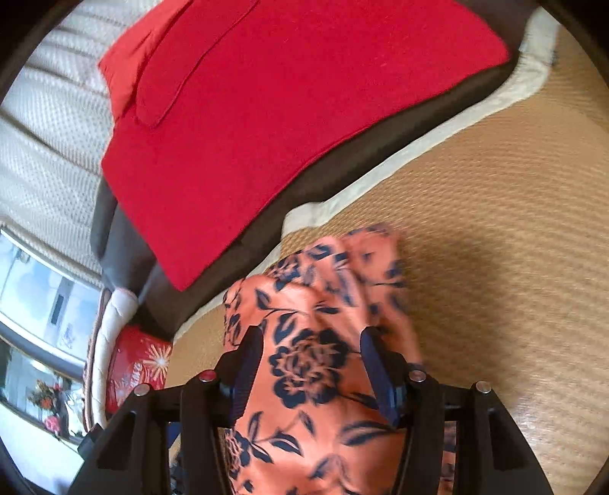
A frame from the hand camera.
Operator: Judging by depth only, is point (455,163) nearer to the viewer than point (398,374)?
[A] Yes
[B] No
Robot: [B]
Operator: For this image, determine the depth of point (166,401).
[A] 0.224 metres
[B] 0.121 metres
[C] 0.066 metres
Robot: [C]
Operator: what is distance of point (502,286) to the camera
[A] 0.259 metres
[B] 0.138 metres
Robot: [B]
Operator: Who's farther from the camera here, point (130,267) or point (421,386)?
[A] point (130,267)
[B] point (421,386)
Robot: [A]
